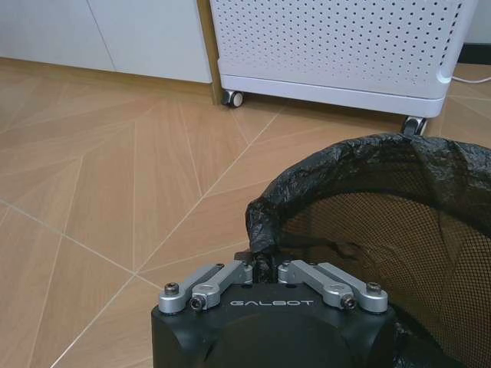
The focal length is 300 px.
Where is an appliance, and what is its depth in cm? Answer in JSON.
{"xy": [330, 46], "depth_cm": 63.8}
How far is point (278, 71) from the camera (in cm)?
73.9
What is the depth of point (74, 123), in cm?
95.5
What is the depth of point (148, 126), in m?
0.877
